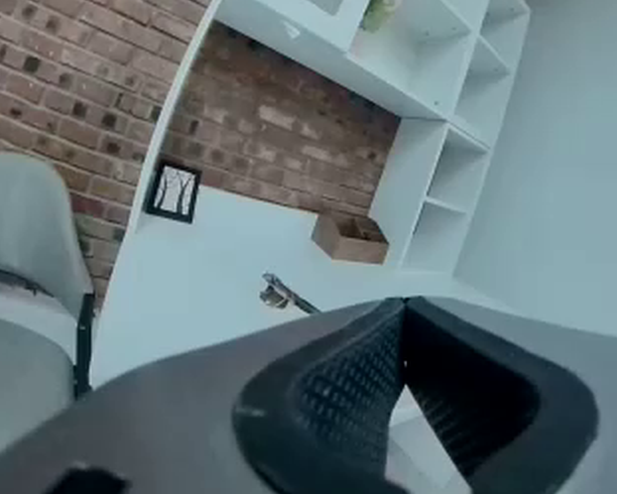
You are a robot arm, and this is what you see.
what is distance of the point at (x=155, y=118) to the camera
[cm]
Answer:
Roughly 78.8 cm from the viewpoint.
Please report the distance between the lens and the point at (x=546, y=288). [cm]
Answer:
Estimated at 77.6 cm.
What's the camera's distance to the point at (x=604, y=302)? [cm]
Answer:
Depth: 62.4 cm.
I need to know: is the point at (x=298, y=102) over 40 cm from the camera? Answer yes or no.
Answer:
Yes
